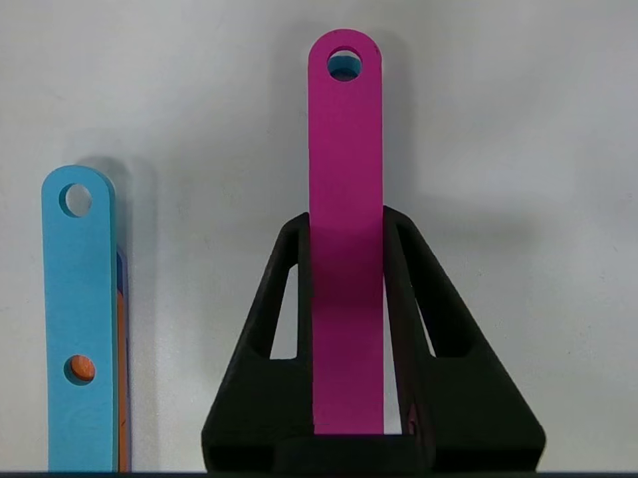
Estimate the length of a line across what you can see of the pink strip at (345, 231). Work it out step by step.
True size ≈ 1.9 cm
Opposite edges: (309, 231), (382, 231)
Apparent size = 382 − 309 = 73 px
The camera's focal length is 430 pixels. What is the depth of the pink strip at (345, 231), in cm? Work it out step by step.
Distance = focal length × true size / apparent size = 430 × 1.9 / 73 = 11.2 cm
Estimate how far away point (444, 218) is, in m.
0.130
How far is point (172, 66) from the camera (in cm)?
12.9
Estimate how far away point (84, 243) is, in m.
0.123
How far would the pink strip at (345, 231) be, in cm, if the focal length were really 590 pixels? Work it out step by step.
Distance = focal length × true size / apparent size = 590 × 1.9 / 73 = 15.4 cm
